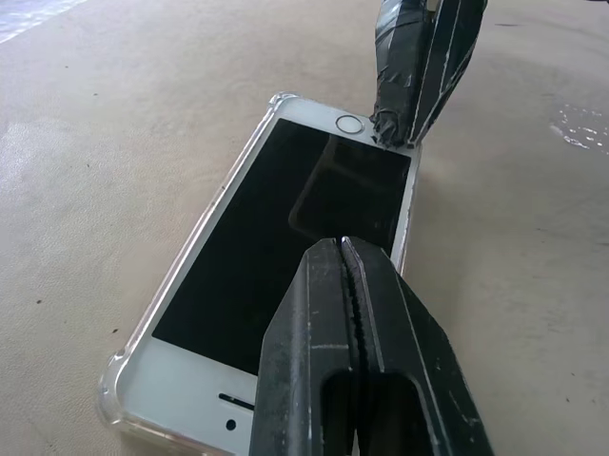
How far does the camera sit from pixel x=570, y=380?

10.7 cm

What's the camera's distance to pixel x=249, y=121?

16.1 cm

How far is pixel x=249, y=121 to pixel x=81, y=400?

11.7 cm

